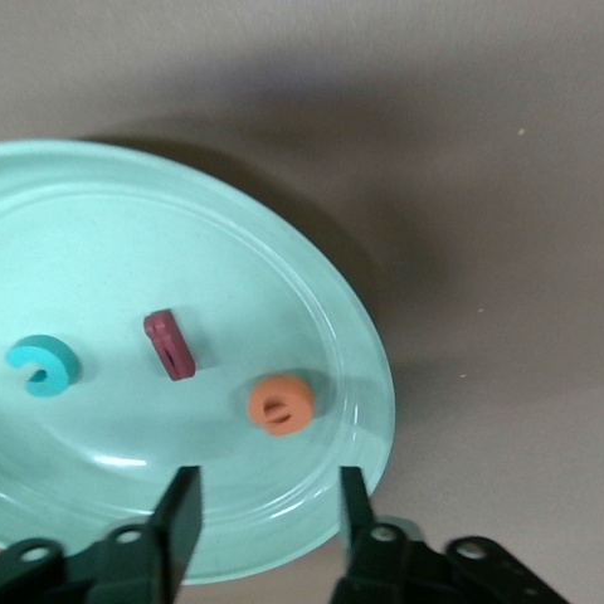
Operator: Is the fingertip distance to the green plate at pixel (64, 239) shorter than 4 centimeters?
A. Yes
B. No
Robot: B. No
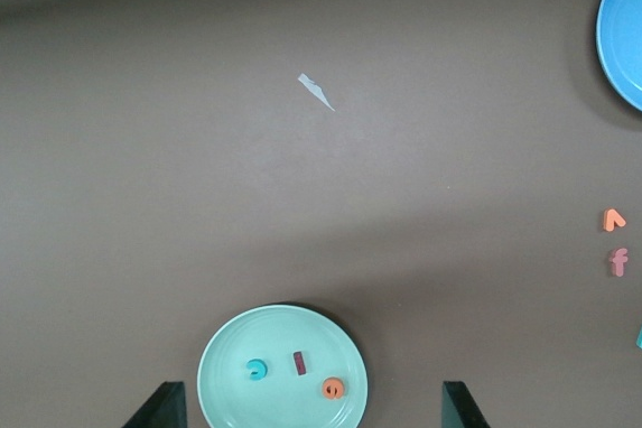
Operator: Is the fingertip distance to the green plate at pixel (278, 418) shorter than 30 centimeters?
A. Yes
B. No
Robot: B. No
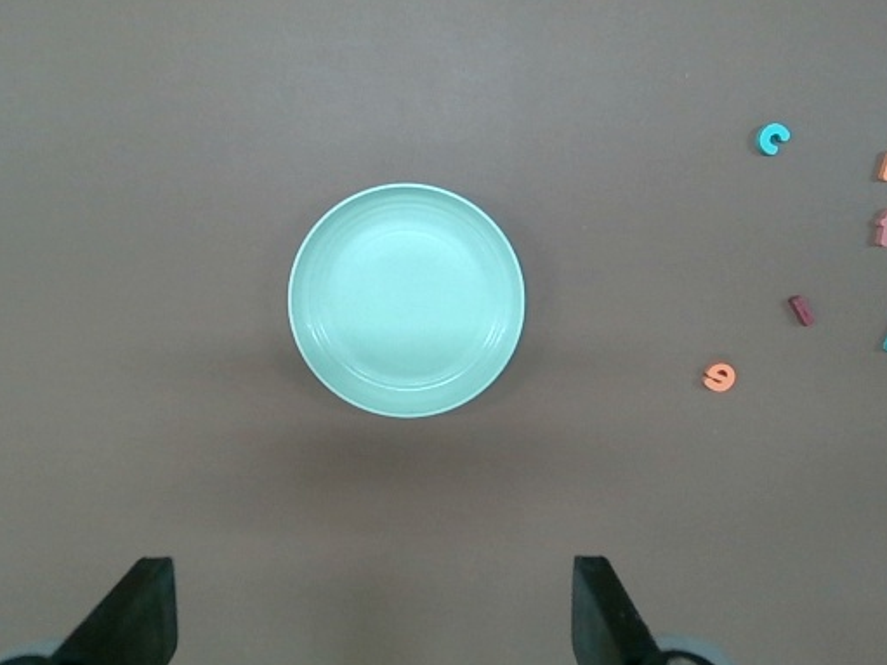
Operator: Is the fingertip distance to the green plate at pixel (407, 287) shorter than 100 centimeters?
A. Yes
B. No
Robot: A. Yes
